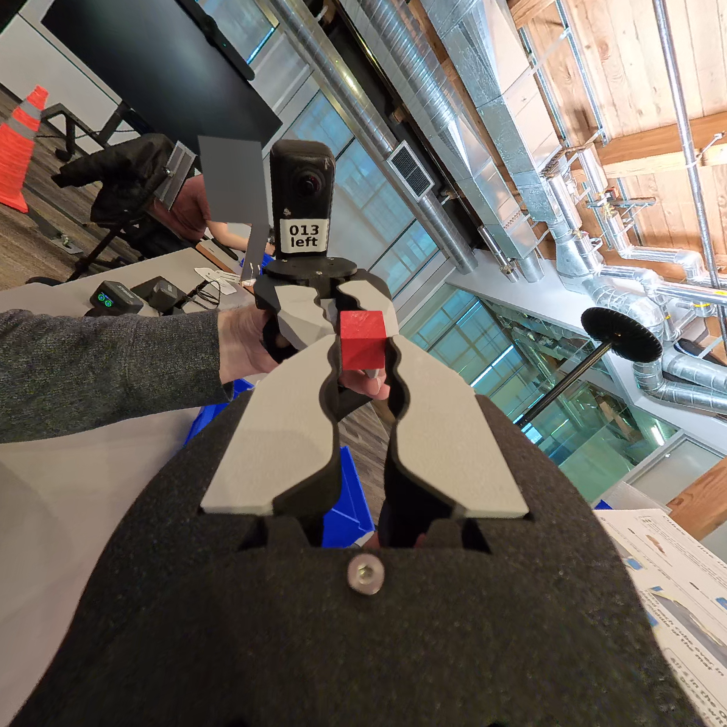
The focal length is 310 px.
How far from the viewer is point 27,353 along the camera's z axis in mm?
240

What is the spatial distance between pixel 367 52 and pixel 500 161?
189.2 centimetres

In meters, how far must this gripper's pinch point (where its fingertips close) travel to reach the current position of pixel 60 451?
0.400

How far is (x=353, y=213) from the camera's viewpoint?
4945mm

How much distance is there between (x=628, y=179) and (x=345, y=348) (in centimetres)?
379.7

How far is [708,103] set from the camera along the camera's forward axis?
75.44 inches

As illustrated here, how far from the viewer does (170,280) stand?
3.460 feet

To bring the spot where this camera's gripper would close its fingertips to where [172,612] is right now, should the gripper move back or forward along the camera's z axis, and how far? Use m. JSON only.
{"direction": "back", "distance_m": 0.098}

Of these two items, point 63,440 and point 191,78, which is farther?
point 191,78

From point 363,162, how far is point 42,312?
5.175 meters

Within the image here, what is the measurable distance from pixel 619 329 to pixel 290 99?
462.4cm

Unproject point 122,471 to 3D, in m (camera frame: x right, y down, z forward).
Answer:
(-0.293, 0.131, 0.370)

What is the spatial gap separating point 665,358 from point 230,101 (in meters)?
4.880

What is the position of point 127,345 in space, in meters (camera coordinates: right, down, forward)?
(-0.205, -0.016, 0.264)

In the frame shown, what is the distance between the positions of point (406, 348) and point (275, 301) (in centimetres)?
10.9

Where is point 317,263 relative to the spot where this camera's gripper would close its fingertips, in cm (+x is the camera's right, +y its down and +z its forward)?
(-3.8, -7.2, 10.7)

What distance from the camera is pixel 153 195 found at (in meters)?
1.707

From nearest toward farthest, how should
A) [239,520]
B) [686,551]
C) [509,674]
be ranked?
[509,674]
[239,520]
[686,551]

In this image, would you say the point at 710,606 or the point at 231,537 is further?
the point at 710,606

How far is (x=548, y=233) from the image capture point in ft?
12.257

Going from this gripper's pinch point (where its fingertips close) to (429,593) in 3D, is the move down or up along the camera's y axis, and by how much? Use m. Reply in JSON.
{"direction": "down", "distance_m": 0.046}

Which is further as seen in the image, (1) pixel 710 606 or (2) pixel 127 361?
(1) pixel 710 606

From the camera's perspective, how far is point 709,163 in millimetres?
1867

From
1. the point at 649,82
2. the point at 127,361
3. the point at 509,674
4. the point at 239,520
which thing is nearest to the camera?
the point at 509,674

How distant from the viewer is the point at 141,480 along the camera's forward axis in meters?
0.377

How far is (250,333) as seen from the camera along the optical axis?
0.272 m

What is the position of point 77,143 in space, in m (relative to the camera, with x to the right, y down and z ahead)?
(-3.210, -2.470, 3.428)
